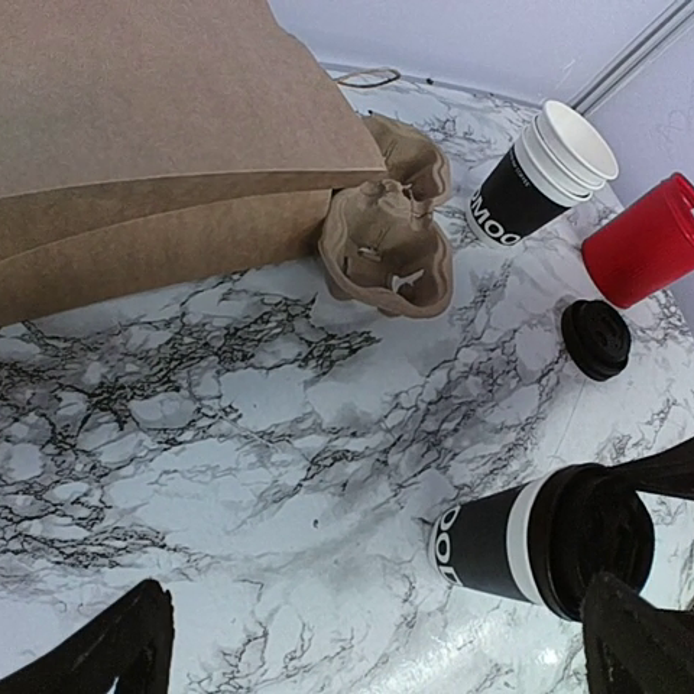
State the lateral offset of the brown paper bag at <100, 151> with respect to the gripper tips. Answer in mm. left by 125mm
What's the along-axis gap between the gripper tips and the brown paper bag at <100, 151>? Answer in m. roughly 0.145m
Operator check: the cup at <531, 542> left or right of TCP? right
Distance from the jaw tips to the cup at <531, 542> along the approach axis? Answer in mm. roughly 99mm
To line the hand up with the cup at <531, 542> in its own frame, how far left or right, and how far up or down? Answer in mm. right by 77mm and down by 87mm
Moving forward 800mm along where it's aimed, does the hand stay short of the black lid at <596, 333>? no
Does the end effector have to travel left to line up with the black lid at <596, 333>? no
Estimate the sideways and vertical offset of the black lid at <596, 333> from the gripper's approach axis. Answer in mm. right by 227mm and down by 84mm
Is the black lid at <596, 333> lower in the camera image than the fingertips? no
